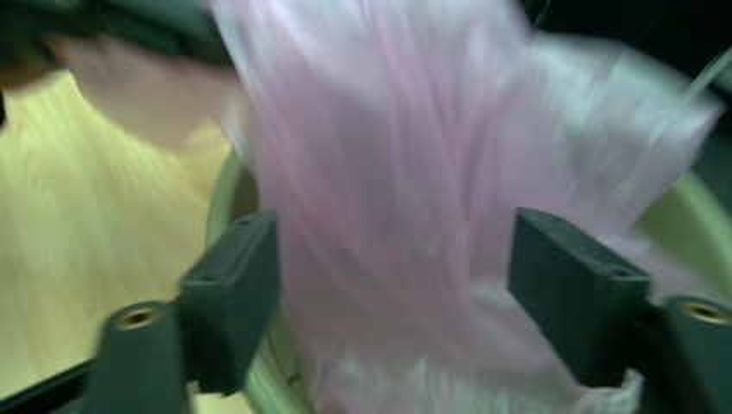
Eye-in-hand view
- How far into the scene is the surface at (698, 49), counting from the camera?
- 56.2 inches, roughly.
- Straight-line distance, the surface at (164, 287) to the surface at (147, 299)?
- Just about 0.6 inches.
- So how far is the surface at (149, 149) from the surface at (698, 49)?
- Around 75.1 inches, point to point.
